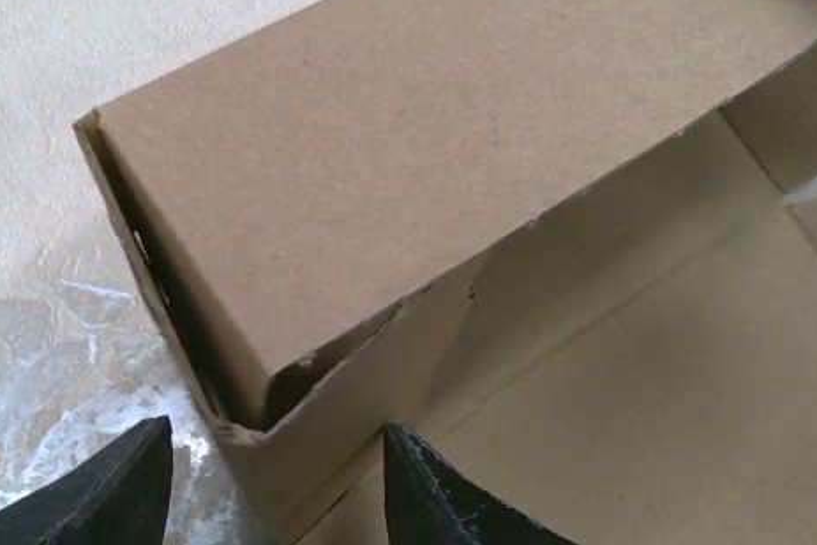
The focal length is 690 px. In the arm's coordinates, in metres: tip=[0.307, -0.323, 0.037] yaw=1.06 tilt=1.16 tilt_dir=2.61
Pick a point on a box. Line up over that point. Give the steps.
Box: pixel (313, 187)
Spot straight below the gripper: (276, 440)
Offset right in the image ≈ 0.003 m
Offset up in the image ≈ 0.021 m
Image right, in the arm's axes = (cos(yaw), sin(yaw)) = (cos(1.06), sin(1.06)) = (0.489, 0.872)
Image up, in the arm's axes = (-sin(yaw), cos(yaw)) = (-0.872, 0.489)
Move = offset right × image right + offset up × image up = 0.003 × (0.489, 0.872) + 0.021 × (-0.872, 0.489) = (-0.017, 0.013) m
New position = tip + move = (0.307, -0.323) + (-0.017, 0.013) = (0.290, -0.310) m
Distance to move = √((-0.017)² + 0.013²) = 0.021 m
Lined up already (within 0.02 m)? 0.021 ≥ 0.02, so no
